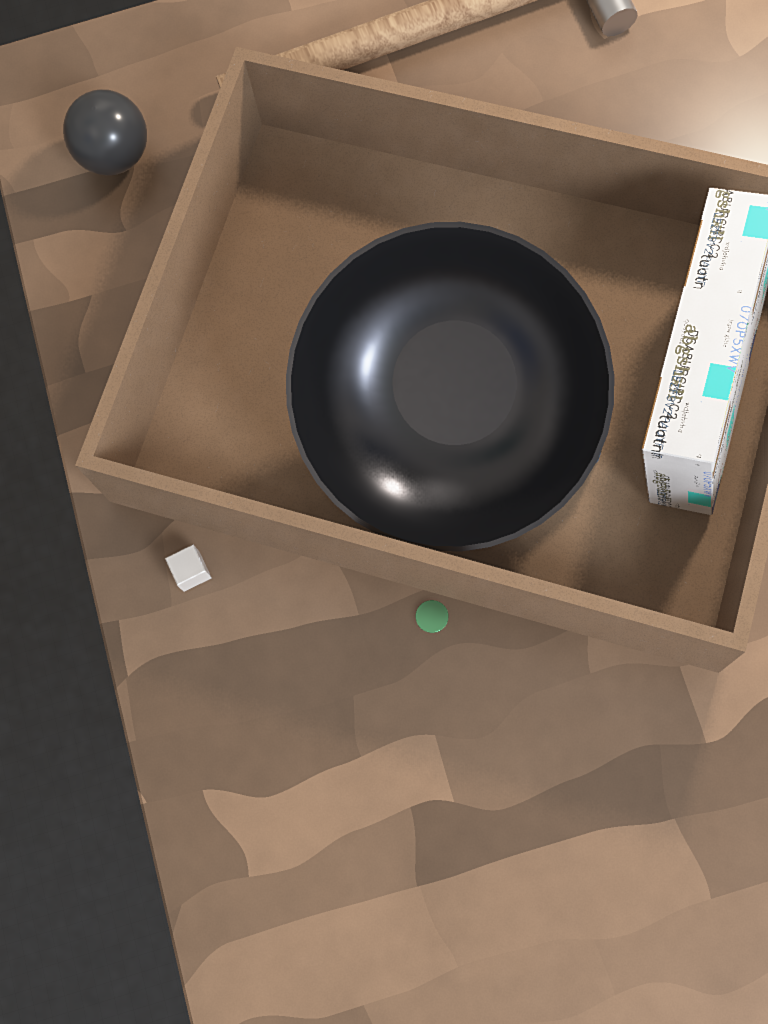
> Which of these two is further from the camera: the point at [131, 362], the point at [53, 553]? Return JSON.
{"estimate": "point at [53, 553]"}
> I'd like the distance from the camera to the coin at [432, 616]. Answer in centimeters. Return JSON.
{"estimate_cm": 76.8}
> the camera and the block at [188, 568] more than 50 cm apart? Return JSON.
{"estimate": true}
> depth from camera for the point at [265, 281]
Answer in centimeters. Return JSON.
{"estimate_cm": 83.9}
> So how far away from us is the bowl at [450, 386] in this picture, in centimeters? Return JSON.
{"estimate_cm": 75.5}
